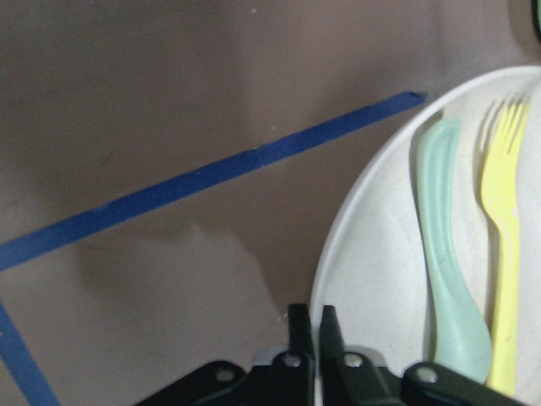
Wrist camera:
In this image, the depth of pixel (x=434, y=26) is roughly 21cm.
Pixel (x=92, y=363) sits 18cm from the camera.
Pixel (x=294, y=230) is at a depth of 21cm.
